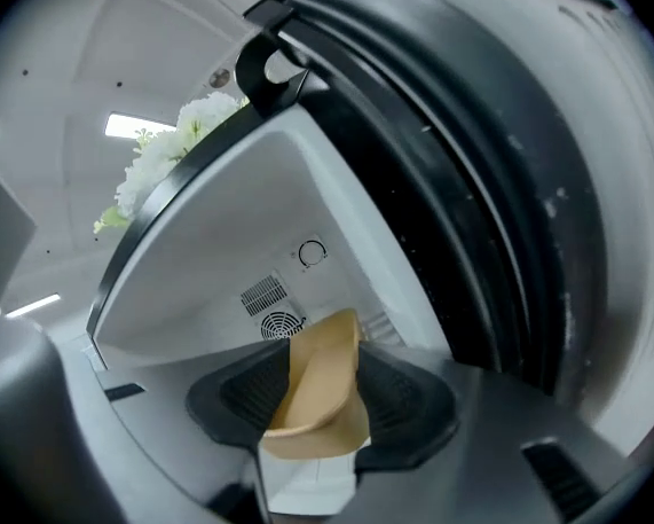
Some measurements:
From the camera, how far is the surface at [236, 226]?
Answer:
around 14.0 cm
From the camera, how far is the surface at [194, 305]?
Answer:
around 28.1 cm
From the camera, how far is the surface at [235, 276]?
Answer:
around 28.6 cm
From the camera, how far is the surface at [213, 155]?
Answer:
around 7.6 cm
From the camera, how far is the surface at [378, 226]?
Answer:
around 7.5 cm
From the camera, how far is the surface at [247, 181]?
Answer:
around 9.7 cm
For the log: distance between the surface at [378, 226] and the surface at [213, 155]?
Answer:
around 9.7 cm
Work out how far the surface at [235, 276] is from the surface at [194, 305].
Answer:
around 11.0 cm
